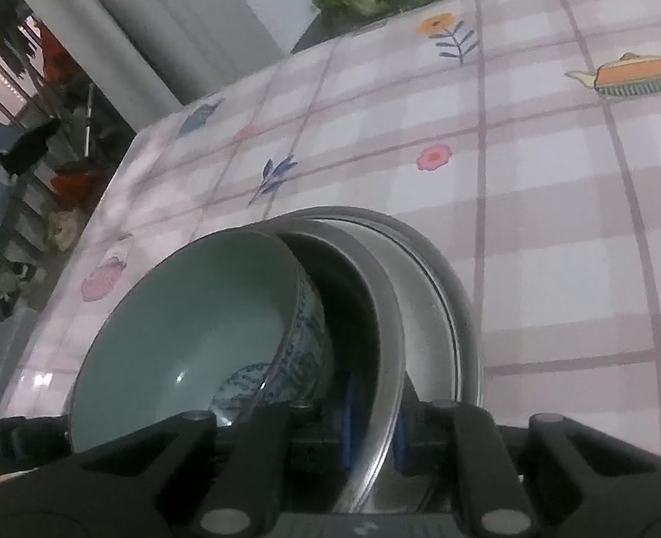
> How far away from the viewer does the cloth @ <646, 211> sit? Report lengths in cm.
17.5
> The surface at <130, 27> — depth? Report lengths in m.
1.442
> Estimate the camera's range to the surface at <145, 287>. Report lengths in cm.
19.2
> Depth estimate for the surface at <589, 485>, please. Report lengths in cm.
5.7
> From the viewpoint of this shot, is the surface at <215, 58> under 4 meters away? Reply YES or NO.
YES
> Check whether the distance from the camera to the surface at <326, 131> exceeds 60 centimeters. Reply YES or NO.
NO
